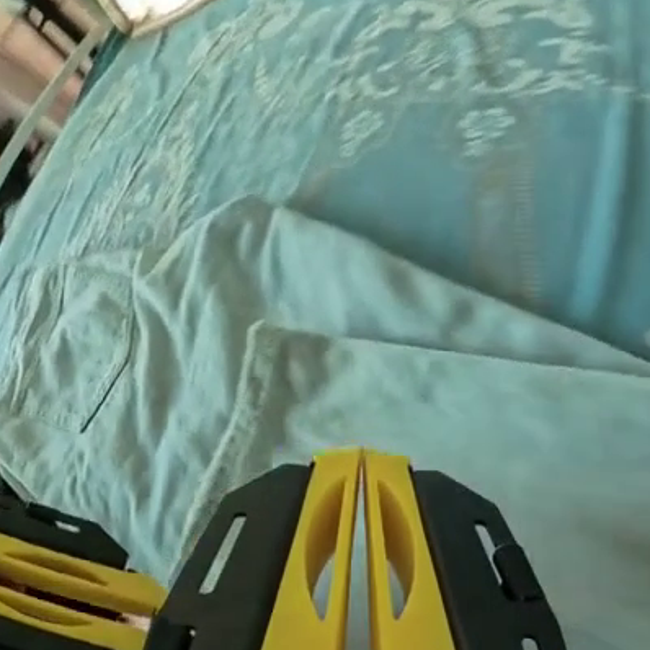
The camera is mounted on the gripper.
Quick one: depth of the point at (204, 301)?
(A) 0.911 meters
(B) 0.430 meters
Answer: (B)
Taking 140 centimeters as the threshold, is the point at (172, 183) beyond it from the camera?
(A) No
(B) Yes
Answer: (A)
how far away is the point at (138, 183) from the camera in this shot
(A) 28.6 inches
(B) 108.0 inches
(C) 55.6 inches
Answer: (A)
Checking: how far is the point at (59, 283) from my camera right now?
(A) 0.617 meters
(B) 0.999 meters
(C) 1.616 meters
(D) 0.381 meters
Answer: (A)
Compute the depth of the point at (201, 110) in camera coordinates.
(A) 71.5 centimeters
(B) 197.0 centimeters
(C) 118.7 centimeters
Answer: (A)
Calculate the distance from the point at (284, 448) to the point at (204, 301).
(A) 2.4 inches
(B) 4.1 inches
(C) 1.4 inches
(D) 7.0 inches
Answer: (D)
